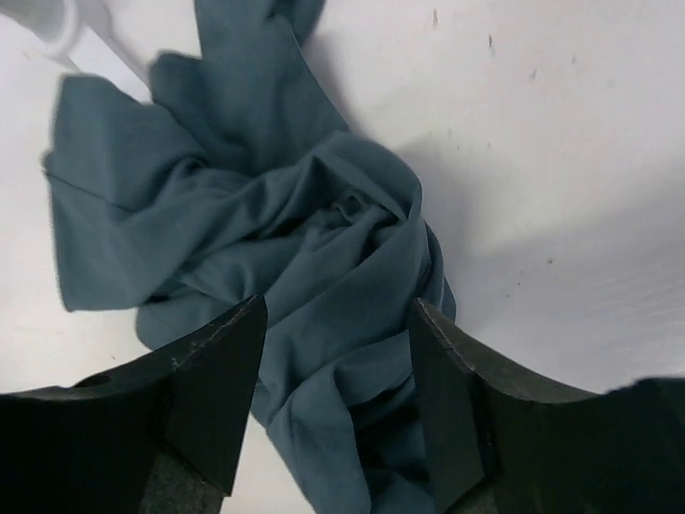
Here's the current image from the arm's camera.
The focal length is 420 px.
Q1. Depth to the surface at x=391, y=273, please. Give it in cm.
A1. 17.8 centimetres.

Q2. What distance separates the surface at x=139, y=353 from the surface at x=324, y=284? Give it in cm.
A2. 21.5 centimetres.

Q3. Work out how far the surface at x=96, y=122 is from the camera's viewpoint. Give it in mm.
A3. 206 millimetres.

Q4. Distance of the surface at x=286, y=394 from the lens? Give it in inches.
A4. 7.3 inches.

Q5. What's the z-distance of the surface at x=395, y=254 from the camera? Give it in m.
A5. 0.177 metres.

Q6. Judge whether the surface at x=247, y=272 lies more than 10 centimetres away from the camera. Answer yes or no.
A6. Yes.

